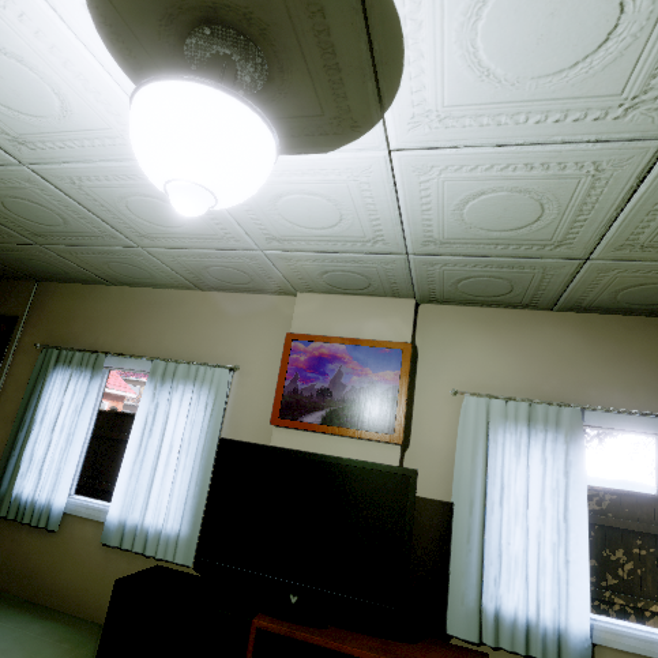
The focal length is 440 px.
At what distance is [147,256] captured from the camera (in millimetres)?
3441

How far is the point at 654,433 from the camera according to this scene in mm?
2955

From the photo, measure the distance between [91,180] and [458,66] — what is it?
202 centimetres

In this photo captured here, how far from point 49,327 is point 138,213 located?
2503 mm

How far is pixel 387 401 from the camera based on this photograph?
3244mm

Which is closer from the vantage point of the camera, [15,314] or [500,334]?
[500,334]

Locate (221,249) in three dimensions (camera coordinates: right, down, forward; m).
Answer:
(-0.77, -0.57, 3.09)

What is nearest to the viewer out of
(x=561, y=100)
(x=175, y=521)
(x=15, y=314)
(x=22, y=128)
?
(x=561, y=100)

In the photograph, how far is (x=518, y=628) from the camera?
277 centimetres

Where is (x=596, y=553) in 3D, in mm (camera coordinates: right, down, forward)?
(4072, 3423, 6799)

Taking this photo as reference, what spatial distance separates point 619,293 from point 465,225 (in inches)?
51.6

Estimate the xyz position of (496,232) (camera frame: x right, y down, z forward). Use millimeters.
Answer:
(889, -516, 2309)

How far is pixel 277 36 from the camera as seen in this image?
53.1 inches

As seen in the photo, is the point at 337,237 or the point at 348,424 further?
the point at 348,424

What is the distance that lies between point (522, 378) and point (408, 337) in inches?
34.4

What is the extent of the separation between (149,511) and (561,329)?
139 inches

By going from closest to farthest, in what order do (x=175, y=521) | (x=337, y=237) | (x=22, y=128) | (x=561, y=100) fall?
(x=561, y=100) < (x=22, y=128) < (x=337, y=237) < (x=175, y=521)

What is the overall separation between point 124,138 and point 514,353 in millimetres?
2872

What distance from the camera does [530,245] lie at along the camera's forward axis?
240 cm

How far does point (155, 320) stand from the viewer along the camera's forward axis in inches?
163

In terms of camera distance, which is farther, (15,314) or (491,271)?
(15,314)

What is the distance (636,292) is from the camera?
9.08 feet

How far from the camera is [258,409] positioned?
365 cm
